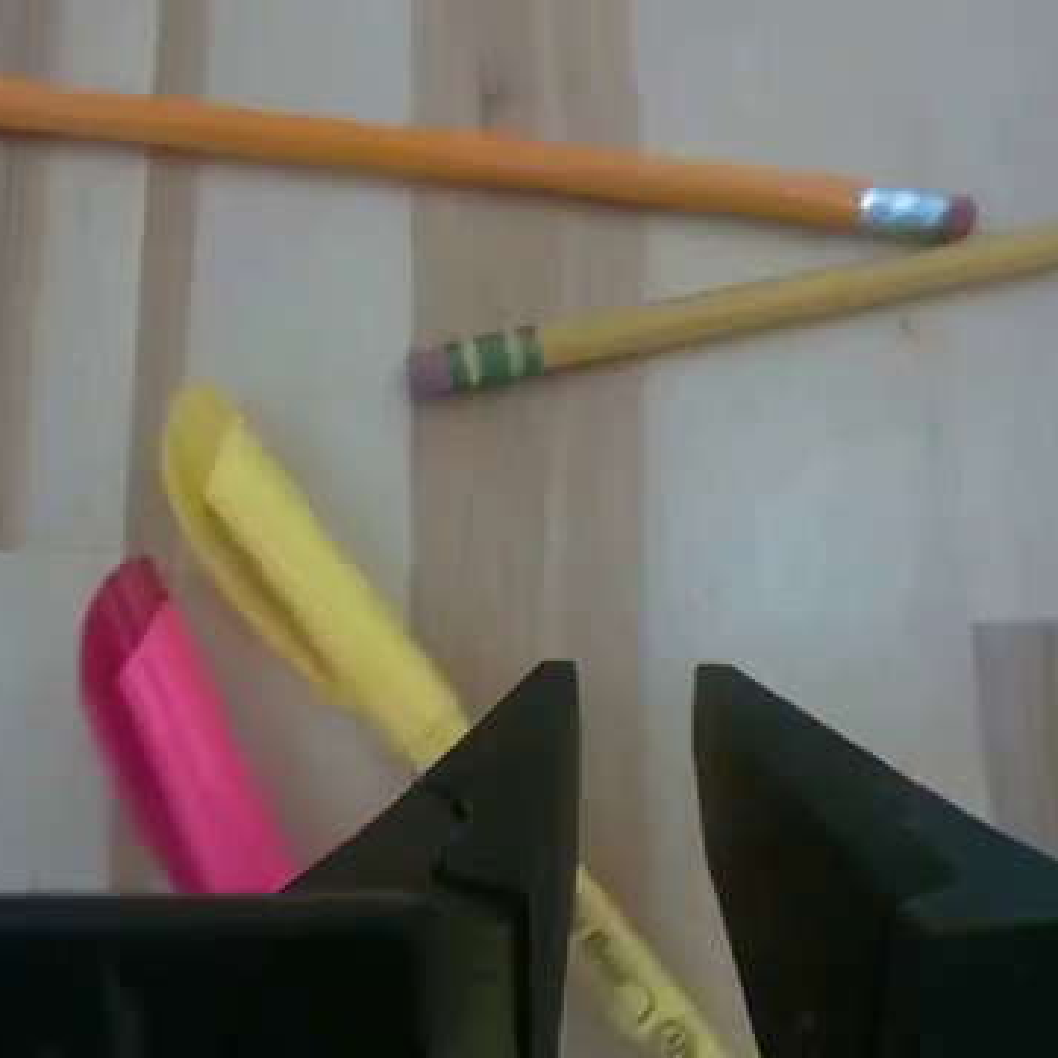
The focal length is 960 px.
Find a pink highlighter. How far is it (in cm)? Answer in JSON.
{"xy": [180, 739], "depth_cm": 13.3}
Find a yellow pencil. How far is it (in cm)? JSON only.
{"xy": [894, 271], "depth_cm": 16.0}
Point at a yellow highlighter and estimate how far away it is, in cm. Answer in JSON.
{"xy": [324, 624], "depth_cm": 13.9}
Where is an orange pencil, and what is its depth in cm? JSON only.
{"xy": [398, 148], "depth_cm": 15.7}
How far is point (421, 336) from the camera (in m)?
0.155
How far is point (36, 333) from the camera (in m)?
0.151
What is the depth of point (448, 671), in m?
0.145
